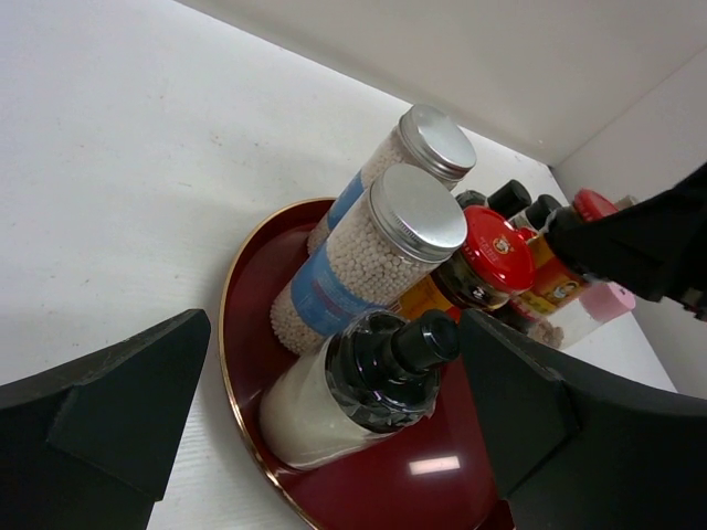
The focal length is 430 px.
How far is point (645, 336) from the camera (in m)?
0.727
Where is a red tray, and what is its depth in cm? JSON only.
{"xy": [425, 479], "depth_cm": 31.5}
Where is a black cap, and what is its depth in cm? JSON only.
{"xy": [512, 199], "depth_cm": 32.3}
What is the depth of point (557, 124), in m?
0.800
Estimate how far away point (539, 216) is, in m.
0.457
